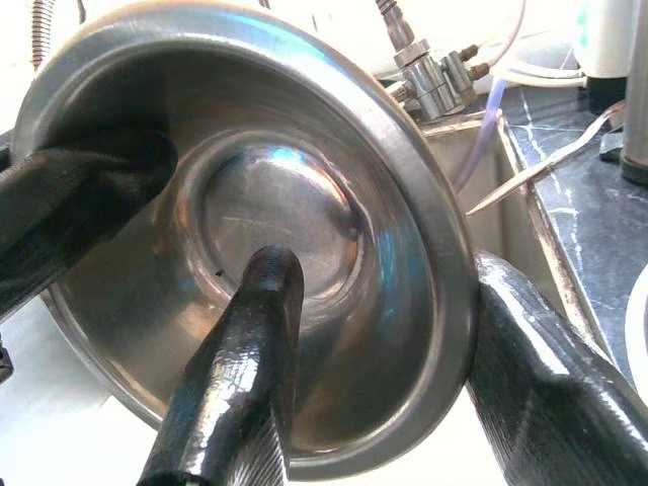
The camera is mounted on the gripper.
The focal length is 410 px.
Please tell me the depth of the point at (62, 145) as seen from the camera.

roughly 9.3 cm

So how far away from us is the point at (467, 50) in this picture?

roughly 26.3 cm

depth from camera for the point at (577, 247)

roughly 21.2 cm

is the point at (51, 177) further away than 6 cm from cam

yes

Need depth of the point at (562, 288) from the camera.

roughly 19.8 cm

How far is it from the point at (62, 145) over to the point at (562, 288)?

roughly 21.1 cm

